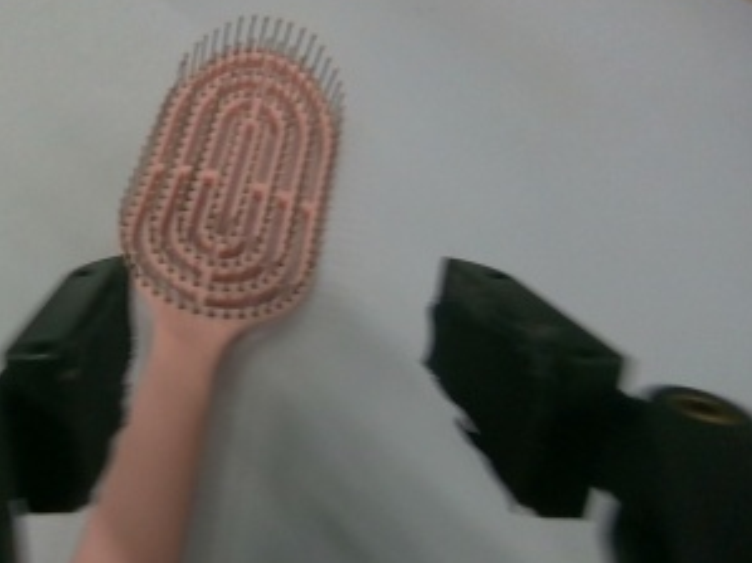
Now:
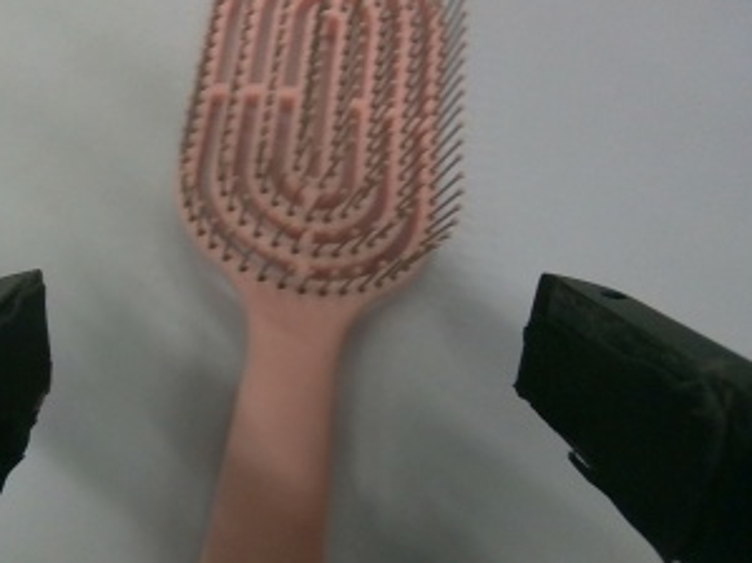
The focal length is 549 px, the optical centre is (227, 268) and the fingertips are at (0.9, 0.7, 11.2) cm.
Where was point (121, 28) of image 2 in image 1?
[94, 117]
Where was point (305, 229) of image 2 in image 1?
[207, 270]
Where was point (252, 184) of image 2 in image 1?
[173, 236]
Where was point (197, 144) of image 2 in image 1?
[138, 205]
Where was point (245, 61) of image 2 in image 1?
[181, 149]
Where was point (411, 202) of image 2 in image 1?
[287, 257]
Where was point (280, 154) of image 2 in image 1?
[197, 217]
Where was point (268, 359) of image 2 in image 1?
[163, 358]
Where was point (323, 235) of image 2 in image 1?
[220, 275]
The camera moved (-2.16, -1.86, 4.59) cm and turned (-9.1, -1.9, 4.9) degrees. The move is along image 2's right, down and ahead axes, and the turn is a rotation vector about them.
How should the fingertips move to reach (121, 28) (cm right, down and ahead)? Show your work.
In image 1: (94, 117)
Lens distortion: small
Without the rotation = (94, 117) rotated by (9.1, 1.9, -4.9) degrees = (89, 32)
Parallax in x = 89 - 121 = -32 px
Pixels from centre = 89 - 227 = -138 px
Depth = (focal length * move right - pixels from centre * move ahead) / parallax = (549 * (-2.16) - (-138) * 4.59) / (-32) = (-1185.84 - (-633.42)) / (-32) = -552.42 / (-32) = 17.3 cm
Right of the camera = (x - centre x) * depth / focal length = (121 - 227) * 17.3 / 549 = -3.3 cm
Down from the camera = (y - centre y) * depth / focal length = (28 - 268) * 17.3 / 549 = -7.6 cm
Offset = (right, down, depth) - fingertips = (-3.3, -7.6, 17.3) - (0.9, 0.7, 11.2) = (-4.2, -8.3, 6.1) cm
Is that point where the fingertips would close? no
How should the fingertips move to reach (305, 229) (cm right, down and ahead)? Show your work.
In image 1: (207, 270)
Lens distortion: small
Without the rotation = (207, 270) rotated by (9.1, 1.9, -4.9) degrees = (222, 183)
Parallax in x = 222 - 305 = -83 px
Pixels from centre = 222 - 227 = -5 px
Depth = (focal length * move right - pixels from centre * move ahead) / parallax = (549 * (-2.16) - (-5) * 4.59) / (-83) = (-1185.84 - (-22.95)) / (-83) = -1162.89 / (-83) = 14.0 cm
Right of the camera = (x - centre x) * depth / focal length = (305 - 227) * 14.0 / 549 = 2.0 cm
Down from the camera = (y - centre y) * depth / focal length = (229 - 268) * 14.0 / 549 = -1.0 cm
Offset = (right, down, depth) - fingertips = (2.0, -1.0, 14.0) - (0.9, 0.7, 11.2) = (1.1, -1.7, 2.8) cm
Is that point where the fingertips would close? no
